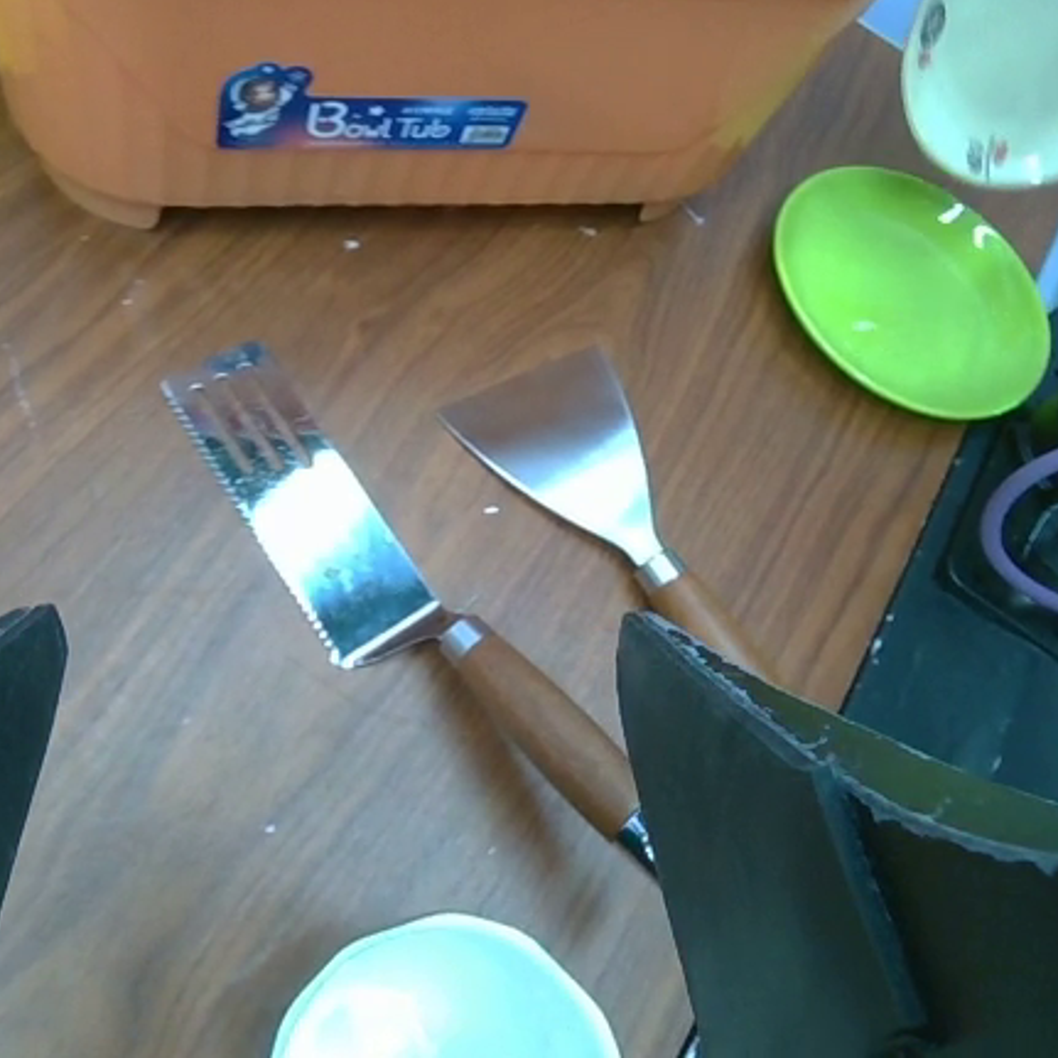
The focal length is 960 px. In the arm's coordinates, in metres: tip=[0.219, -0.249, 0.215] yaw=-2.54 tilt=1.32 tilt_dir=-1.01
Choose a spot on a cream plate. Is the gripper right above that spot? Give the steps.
Cream plate: pixel (447, 985)
Going straight down, the gripper lands at: (259, 816)
Gap right in the picture ≈ 0.039 m
Gap up in the picture ≈ -0.050 m
Picture right, in the arm's axes = (cos(yaw), sin(yaw)) = (cos(-2.54), sin(-2.54)) = (-0.824, -0.566)
Picture up, in the arm's axes = (-sin(yaw), cos(yaw)) = (0.566, -0.824)
Move = gap right × picture right + gap up × picture up = 0.039 × (-0.824, -0.566) + (-0.050) × (0.566, -0.824) = (-0.060, 0.019) m
New position = tip + move = (0.219, -0.249) + (-0.060, 0.019) = (0.159, -0.230) m
Length of the move = √((-0.060)² + 0.019²) = 0.063 m
Lined up (within 0.02 m)? 0.063 ≥ 0.02, so no
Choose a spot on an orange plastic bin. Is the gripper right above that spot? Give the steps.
Orange plastic bin: pixel (578, 40)
Going straight down, the gripper lands at: (259, 816)
Gap right in the picture ≈ 0.090 m
Gap up in the picture ≈ 0.248 m
Picture right, in the arm's axes = (cos(yaw), sin(yaw)) = (cos(-2.54), sin(-2.54)) = (-0.824, -0.566)
Picture up, in the arm's axes = (-sin(yaw), cos(yaw)) = (0.566, -0.824)
Move = gap right × picture right + gap up × picture up = 0.090 × (-0.824, -0.566) + 0.248 × (0.566, -0.824) = (0.066, -0.255) m
New position = tip + move = (0.219, -0.249) + (0.066, -0.255) = (0.285, -0.504) m
Length of the move = √(0.066² + (-0.255)²) = 0.263 m
Lined up (within 0.02 m)? 0.263 ≥ 0.02, so no
